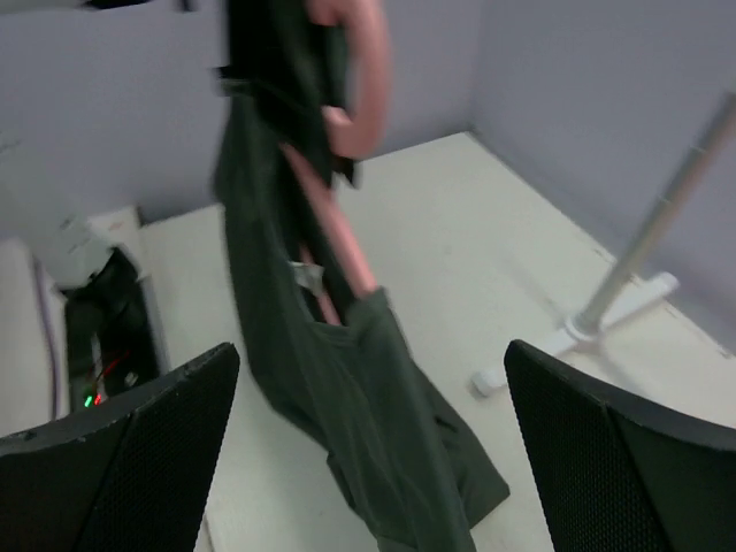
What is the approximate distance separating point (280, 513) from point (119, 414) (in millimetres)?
469

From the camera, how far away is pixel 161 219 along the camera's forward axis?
2.873 feet

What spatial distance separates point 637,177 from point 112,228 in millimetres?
876

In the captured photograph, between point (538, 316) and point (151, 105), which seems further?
point (151, 105)

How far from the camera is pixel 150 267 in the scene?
734 millimetres

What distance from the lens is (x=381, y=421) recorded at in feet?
0.79

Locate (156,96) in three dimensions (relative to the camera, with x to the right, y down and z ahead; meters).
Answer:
(-0.357, -0.303, 0.726)

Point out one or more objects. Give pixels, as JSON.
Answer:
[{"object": "t-shirt", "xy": [374, 415]}]

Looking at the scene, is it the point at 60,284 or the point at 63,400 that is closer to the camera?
the point at 60,284

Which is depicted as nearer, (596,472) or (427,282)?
(596,472)

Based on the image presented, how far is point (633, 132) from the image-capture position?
68.4 centimetres

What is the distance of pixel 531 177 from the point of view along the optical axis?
88.6 centimetres

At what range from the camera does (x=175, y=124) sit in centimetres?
76.9

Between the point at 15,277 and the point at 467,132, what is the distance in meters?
0.89

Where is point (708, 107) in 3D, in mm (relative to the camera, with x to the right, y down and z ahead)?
(427, -226, 575)

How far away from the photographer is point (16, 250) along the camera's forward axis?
0.75m

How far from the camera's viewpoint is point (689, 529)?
6.4cm

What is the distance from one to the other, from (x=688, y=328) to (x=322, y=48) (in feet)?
2.20
